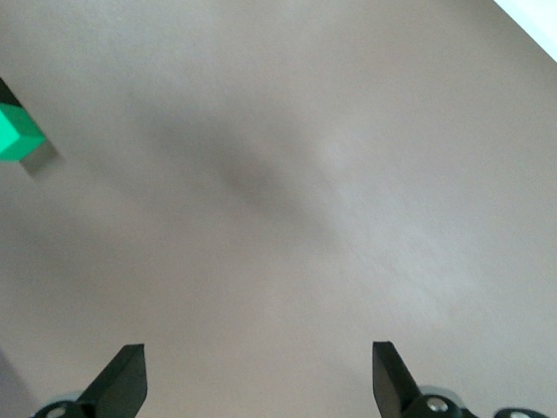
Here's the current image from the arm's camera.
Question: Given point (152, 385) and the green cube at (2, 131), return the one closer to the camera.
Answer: The green cube at (2, 131).

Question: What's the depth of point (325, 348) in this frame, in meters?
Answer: About 0.352 m.

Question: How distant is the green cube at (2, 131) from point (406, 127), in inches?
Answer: About 13.2 in.

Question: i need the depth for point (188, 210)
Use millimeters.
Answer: About 349 mm.

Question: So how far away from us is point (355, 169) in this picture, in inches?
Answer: About 13.2 in.

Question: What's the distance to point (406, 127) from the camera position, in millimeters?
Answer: About 330 mm.

